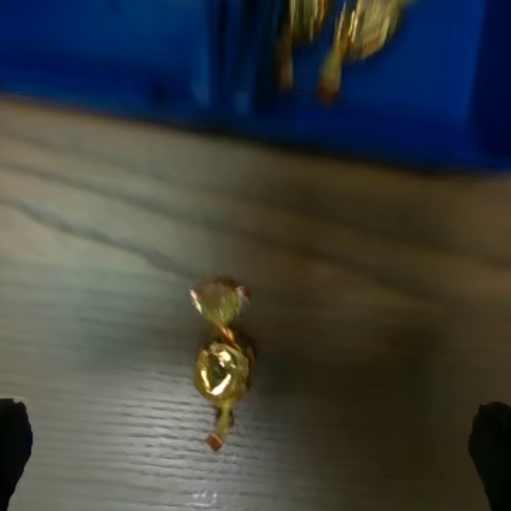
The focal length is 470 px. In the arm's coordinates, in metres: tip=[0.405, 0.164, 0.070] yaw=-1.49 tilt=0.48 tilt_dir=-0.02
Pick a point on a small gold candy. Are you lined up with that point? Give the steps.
Small gold candy: pixel (217, 364)
Going straight down, the gripper lands at: (250, 333)
Error right in the picture ≈ -0.012 m
Error up in the picture ≈ -0.009 m
Picture right, in the arm's axes = (cos(yaw), sin(yaw)) = (cos(-1.49), sin(-1.49)) = (0.081, -0.997)
Picture up, in the arm's axes = (-sin(yaw), cos(yaw)) = (0.997, 0.081)
Move = error right * picture right + error up * picture up = -0.012 * (0.081, -0.997) + (-0.009) * (0.997, 0.081) = (-0.010, 0.011) m
Goal = tip + move = (0.405, 0.164) + (-0.010, 0.011) = (0.395, 0.175) m
Distance to move = sqrt((-0.010)^2 + 0.011^2) = 0.015 m
Lined up (within 0.02 m)? 0.015 < 0.02, so yes
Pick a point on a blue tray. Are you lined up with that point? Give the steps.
Blue tray: pixel (490, 100)
Going straight down, the gripper lands at: (250, 333)
Error right in the picture ≈ 0.082 m
Error up in the picture ≈ 0.089 m
Picture right, in the arm's axes = (cos(yaw), sin(yaw)) = (cos(-1.49), sin(-1.49)) = (0.081, -0.997)
Picture up, in the arm's axes = (-sin(yaw), cos(yaw)) = (0.997, 0.081)
Move = error right * picture right + error up * picture up = 0.082 * (0.081, -0.997) + 0.089 * (0.997, 0.081) = (0.095, -0.075) m
Goal = tip + move = (0.405, 0.164) + (0.095, -0.075) = (0.500, 0.089) m
Distance to move = sqrt(0.095^2 + (-0.075)^2) = 0.121 m
Lined up (within 0.02 m)? 0.121 >= 0.02, so no
